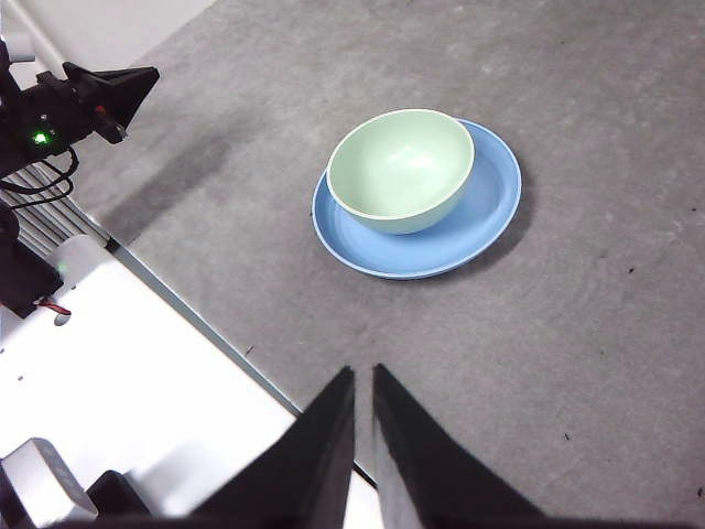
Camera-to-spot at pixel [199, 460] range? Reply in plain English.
It's 40.0 cm away.
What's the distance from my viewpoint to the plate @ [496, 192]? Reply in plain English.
Estimated at 46.5 cm.
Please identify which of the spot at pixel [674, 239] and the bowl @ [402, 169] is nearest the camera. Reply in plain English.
Should be the spot at pixel [674, 239].
